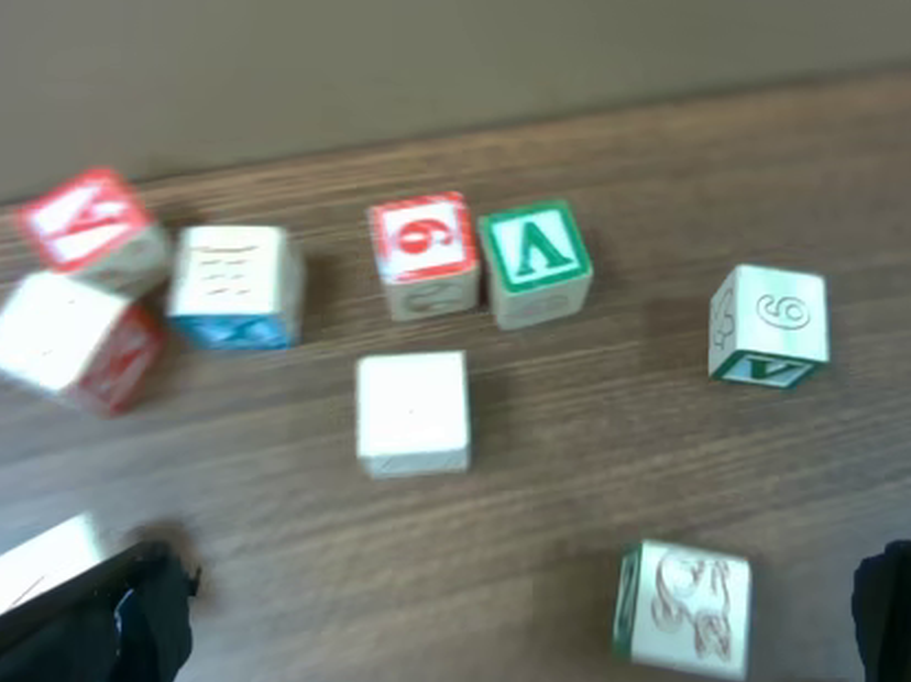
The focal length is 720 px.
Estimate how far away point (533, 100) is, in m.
0.29
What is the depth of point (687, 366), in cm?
25.6
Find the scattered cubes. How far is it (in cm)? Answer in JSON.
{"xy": [419, 410], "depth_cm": 21.2}
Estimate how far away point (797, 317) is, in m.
0.23
